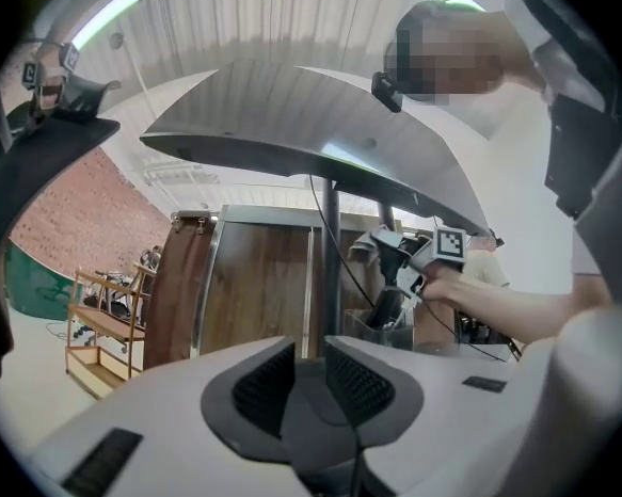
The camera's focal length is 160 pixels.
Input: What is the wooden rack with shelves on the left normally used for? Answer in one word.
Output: Storage
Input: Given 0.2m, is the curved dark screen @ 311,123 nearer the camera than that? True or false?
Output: false
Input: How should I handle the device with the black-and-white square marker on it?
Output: Hold it by its grip and keep your fingers off the printed marker so it stays clean and visible.
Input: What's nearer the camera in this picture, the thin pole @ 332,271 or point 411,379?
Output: It looks like point 411,379 is nearer.
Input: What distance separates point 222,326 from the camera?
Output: About 0.505m.
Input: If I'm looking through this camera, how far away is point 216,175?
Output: Estimated at 2.699m.
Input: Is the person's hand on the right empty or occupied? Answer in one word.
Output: Occupied
